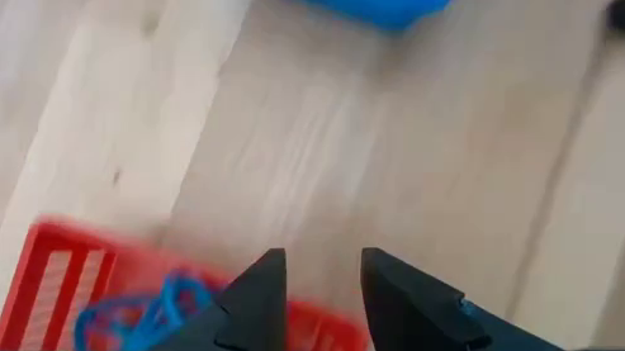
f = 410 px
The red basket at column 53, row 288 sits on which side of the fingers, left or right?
left

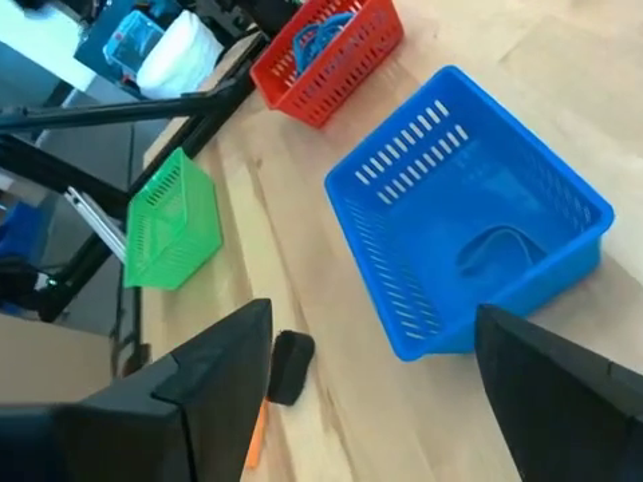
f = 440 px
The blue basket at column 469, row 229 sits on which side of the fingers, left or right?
right

